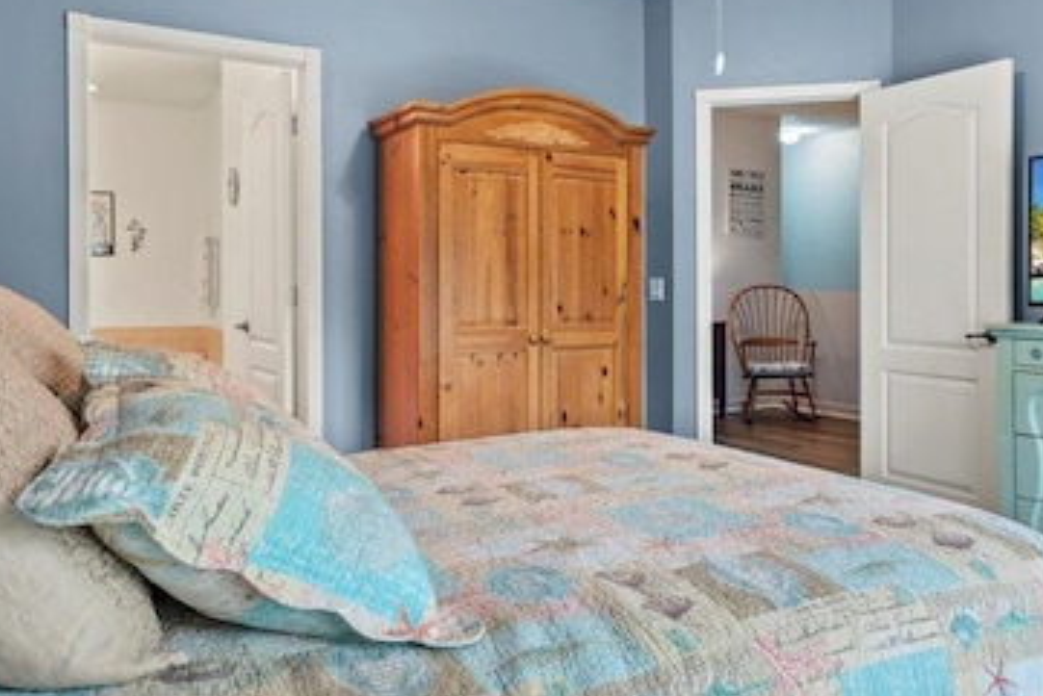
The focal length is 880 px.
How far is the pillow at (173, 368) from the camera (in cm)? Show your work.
Opposite edges: (84, 373), (262, 392)
Physical span ≈ 28.2 cm
Apparent span = √((262 - 84)² + (392 - 373)²) = 179 px
Depth = focal length × physical span / apparent span = 880 × 28.2 / 179 = 138.6 cm
